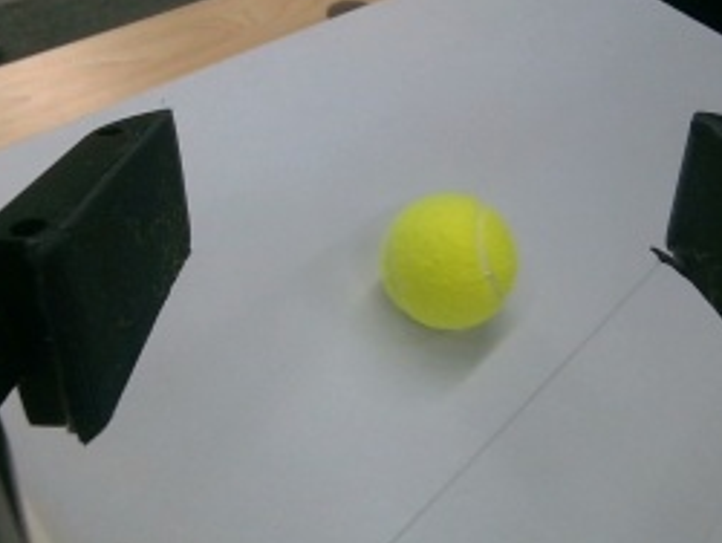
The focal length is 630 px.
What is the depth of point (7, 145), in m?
0.36
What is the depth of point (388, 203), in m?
0.37
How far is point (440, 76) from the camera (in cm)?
46.4
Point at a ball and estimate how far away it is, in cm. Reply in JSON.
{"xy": [451, 261], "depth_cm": 28.1}
